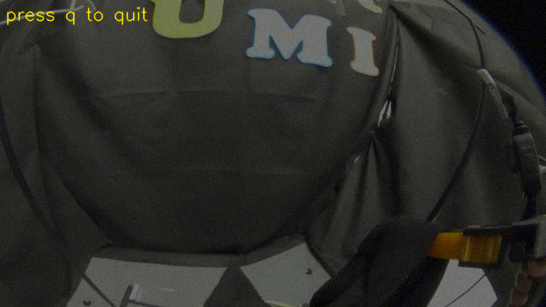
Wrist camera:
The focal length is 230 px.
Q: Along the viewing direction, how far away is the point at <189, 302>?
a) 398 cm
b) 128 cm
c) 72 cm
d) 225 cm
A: c
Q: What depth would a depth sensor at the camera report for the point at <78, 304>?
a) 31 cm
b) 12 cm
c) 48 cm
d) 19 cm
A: c
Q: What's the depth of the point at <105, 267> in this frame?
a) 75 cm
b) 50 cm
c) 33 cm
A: a
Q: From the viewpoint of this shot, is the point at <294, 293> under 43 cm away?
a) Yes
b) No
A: b
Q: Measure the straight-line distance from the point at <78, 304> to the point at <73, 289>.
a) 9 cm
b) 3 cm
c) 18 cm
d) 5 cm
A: a
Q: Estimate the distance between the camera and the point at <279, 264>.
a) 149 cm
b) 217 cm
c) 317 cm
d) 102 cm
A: d
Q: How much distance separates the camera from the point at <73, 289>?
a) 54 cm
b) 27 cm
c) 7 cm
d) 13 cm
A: a
